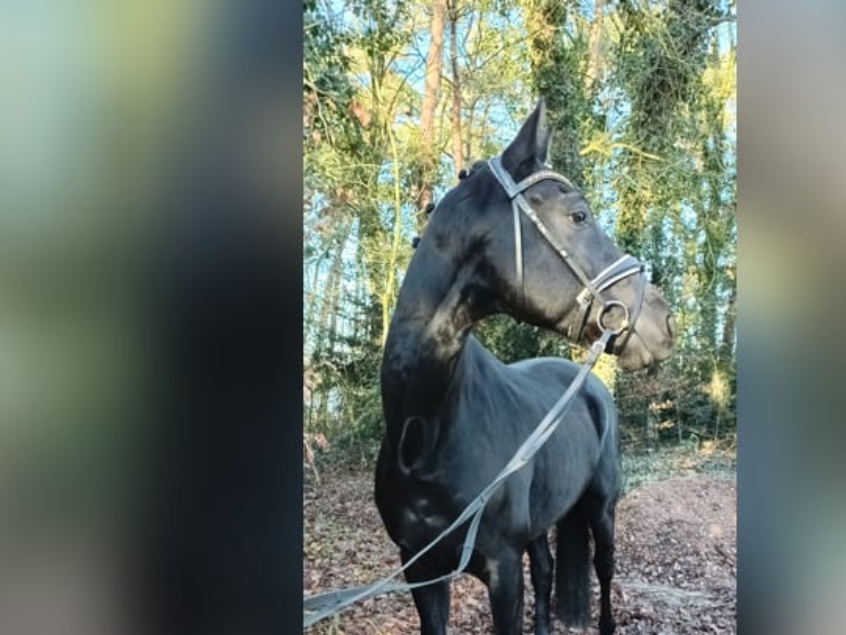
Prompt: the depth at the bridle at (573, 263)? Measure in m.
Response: 1.942 metres

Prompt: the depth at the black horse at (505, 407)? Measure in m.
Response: 2.233 metres

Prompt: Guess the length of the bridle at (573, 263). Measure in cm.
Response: 58.6 centimetres

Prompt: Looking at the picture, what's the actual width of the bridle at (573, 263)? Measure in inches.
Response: 11.4 inches

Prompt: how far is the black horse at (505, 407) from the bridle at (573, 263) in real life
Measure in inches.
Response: 20.2 inches

